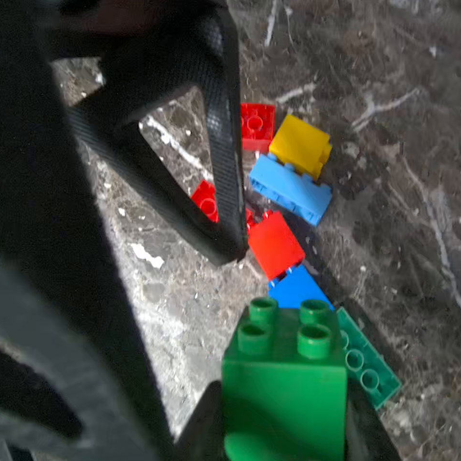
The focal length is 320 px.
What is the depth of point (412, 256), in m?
0.27
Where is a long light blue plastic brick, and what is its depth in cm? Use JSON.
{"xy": [290, 188], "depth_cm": 24.6}
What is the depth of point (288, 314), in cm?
10.3
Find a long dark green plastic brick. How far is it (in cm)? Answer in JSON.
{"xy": [367, 367], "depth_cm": 23.8}
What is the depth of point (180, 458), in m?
0.06
